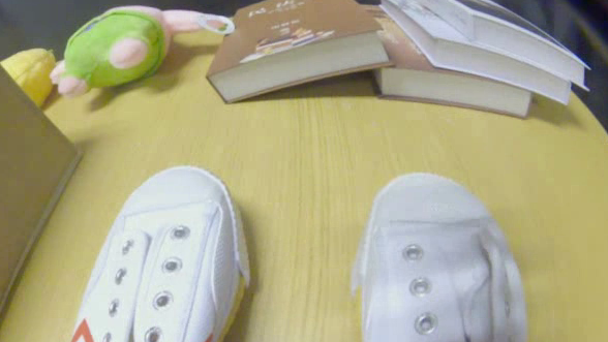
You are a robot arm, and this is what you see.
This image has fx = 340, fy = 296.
Prompt: Pixel <143, 323> closer than 20 cm to the lens? (Y/N)
Response: Y

Prompt: Out of pixel <355, 146> and pixel <49, 69>, which one is the farther away? Answer in a sentence.
Response: That's pixel <49, 69>.

Prompt: Looking at this photo, what's the depth of pixel <225, 94>? Report lengths in centimeters. Tell me briefly.
Response: Around 31.8 cm.

Prompt: From this vantage point, how far off is pixel <249, 87>? Report lengths in centimeters. Answer in a sentence.
Response: Its depth is about 31.0 cm.

Prompt: Looking at this photo, would you say pixel <60, 172> is nearer to the camera than pixel <31, 117>? (Y/N)
Response: N

